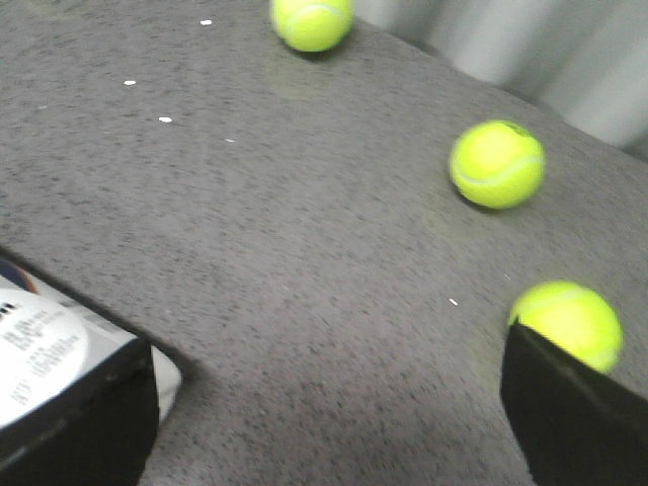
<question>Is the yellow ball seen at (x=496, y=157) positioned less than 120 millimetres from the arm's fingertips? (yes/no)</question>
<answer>No.</answer>
